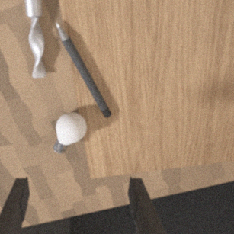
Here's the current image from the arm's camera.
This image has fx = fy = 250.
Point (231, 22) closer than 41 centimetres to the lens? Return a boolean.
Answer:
true
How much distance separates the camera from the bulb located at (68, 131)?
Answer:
The camera is 20.6 centimetres from the bulb located at (68, 131).
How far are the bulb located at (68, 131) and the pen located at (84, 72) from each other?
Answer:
roughly 4.9 centimetres
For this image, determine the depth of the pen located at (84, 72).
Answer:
It's roughly 19.9 centimetres from the lens.
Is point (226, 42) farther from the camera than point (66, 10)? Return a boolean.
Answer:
true
